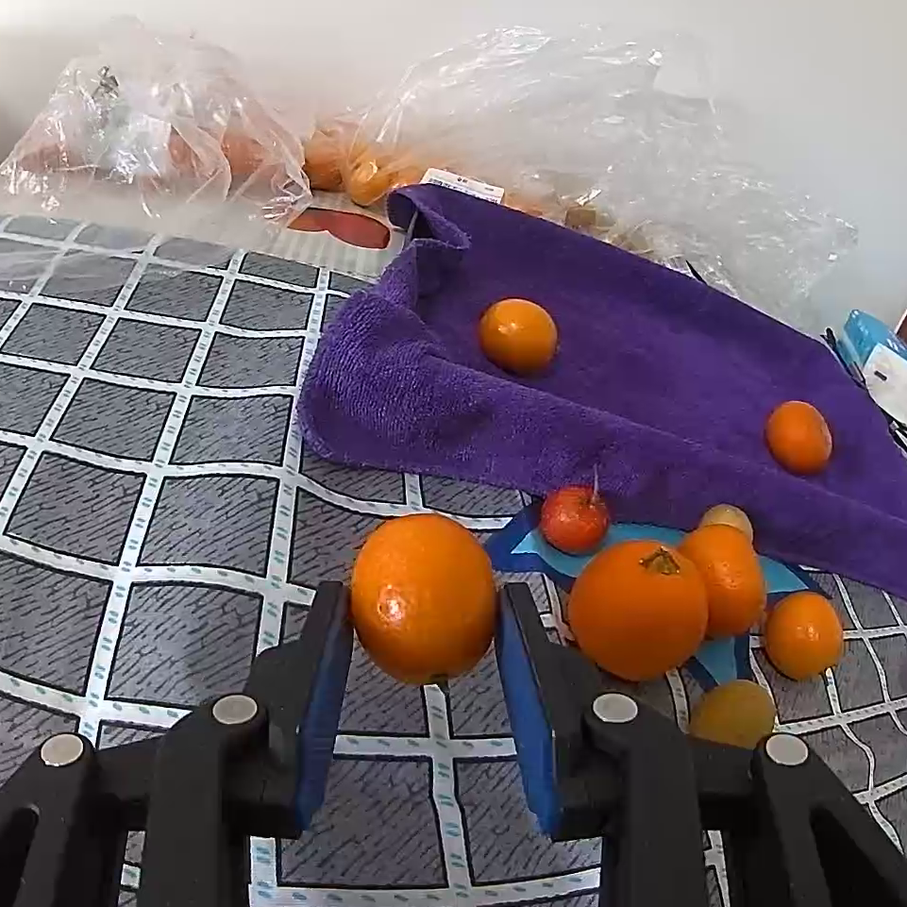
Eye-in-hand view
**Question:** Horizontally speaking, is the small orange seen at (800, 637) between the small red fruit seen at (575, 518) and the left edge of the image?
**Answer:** no

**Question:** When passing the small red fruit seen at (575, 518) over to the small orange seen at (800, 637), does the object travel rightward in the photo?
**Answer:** yes

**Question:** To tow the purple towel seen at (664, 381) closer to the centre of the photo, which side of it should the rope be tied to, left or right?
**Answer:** left

